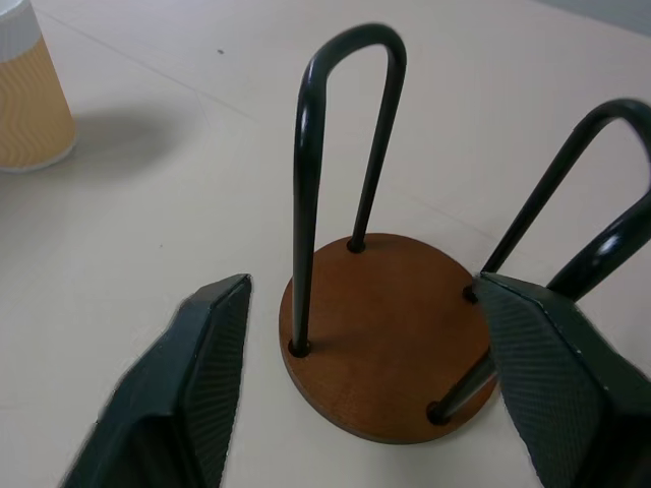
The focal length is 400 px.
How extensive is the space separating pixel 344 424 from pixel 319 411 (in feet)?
0.04

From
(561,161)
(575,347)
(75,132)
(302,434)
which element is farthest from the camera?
(75,132)

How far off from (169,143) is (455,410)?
0.776 ft

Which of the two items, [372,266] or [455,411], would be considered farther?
[372,266]

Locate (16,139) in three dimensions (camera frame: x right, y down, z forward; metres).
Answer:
(-0.171, -0.059, 0.223)

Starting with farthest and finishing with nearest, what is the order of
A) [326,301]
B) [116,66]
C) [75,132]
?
[116,66] > [75,132] > [326,301]

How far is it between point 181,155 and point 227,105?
0.208 feet

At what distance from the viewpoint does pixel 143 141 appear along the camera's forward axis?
0.892ft

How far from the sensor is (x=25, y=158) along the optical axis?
235mm

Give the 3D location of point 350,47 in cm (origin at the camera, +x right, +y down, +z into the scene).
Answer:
(0.8, -5.1, 10.3)

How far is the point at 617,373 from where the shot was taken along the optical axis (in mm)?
62

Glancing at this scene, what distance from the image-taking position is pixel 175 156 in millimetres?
267

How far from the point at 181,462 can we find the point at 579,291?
0.08m

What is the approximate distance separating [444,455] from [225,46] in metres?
0.35

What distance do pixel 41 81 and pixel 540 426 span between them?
26.7cm

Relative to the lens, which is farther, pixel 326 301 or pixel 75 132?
pixel 75 132

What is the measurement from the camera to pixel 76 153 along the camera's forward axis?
259 mm

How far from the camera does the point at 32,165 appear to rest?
241mm

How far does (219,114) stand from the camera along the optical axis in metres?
0.30

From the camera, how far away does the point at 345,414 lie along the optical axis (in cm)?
16.7

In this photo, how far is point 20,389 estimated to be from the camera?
168 millimetres

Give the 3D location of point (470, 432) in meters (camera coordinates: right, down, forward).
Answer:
(0.065, 0.082, 0.173)

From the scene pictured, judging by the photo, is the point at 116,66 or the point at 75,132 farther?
the point at 116,66
